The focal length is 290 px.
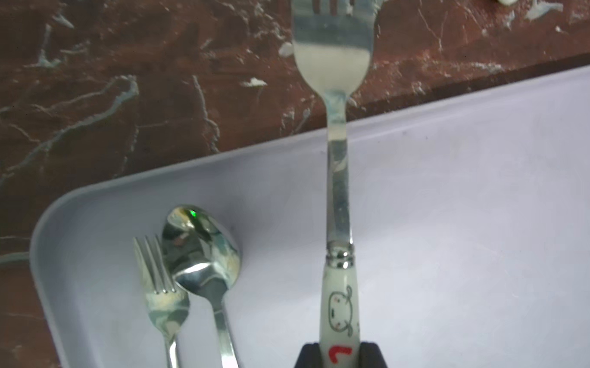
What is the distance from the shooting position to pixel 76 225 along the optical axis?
17.3 centimetres

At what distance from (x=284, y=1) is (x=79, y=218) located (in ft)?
0.511

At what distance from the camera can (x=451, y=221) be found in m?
0.166

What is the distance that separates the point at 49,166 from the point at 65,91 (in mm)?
39

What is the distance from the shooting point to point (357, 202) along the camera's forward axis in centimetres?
16.8

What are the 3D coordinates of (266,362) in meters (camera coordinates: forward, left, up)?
(0.175, 0.016, -0.100)

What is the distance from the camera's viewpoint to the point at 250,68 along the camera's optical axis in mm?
171

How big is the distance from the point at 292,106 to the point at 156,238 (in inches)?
4.05

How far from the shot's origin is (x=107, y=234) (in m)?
0.175

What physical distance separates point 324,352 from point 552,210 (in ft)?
0.579

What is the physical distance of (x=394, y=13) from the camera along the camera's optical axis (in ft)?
0.540

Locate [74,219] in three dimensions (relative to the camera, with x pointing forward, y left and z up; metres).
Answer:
(0.172, 0.114, -0.018)

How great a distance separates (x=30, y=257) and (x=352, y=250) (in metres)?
0.169

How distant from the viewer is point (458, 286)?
167 mm

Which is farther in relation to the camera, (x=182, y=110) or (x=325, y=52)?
(x=182, y=110)

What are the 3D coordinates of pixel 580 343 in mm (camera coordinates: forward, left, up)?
(164, -191, -100)

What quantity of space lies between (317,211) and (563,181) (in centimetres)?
15.8

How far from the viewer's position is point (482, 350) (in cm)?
16.8

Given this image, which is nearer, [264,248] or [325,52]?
[325,52]

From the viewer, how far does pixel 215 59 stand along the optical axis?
0.172m
